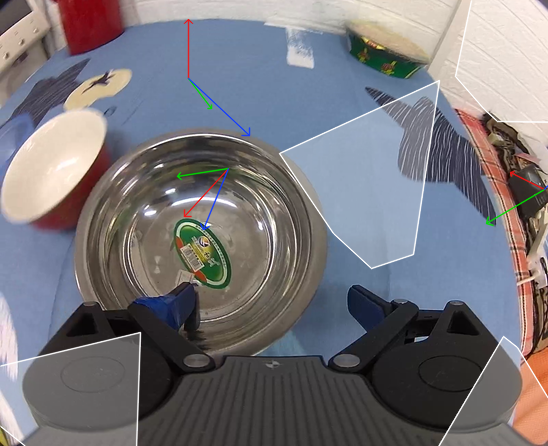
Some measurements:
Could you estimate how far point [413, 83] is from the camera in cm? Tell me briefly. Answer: Around 34.3 cm.
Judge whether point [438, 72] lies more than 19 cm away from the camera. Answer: Yes
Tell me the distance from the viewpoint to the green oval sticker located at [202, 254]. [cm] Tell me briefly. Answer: 14.6 cm from the camera.
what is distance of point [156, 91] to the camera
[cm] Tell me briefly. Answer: It's 24.8 cm away.
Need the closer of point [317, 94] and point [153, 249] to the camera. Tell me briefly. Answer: point [153, 249]
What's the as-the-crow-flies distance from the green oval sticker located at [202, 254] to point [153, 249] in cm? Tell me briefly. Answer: 3.1 cm or so.
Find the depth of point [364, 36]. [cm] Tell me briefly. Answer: Roughly 30.0 cm from the viewpoint.
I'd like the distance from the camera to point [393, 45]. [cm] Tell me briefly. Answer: 30.3 cm or so.
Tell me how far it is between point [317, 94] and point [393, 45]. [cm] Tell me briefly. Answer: I'd say 19.5 cm.
